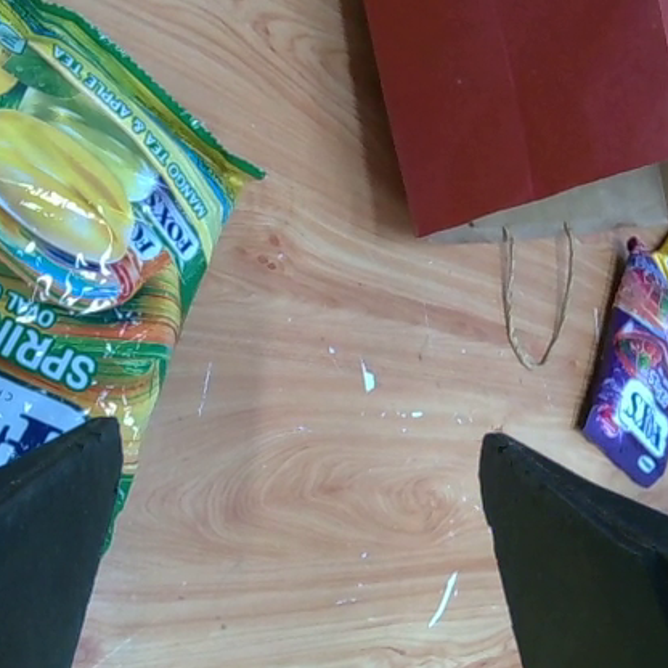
### Turn the image a quarter turn counterclockwise. Which of the purple packet at <646, 365> or the green packet at <4, 207> would then be further right?
the purple packet

### From the camera's own point of view, is the green packet at <4, 207> toward its right or left?
left

### If both were the same real size, which would look bigger in the photo: the purple packet at <646, 365> or the green packet at <4, 207>?
the green packet

### To hold on to the green packet at <4, 207> for as long as possible while panning, which way should the camera go, left or right?
left

### In the camera's view, shifting the gripper which way, left or right, would narrow the sideways gap to the purple packet at <646, 365>?
right

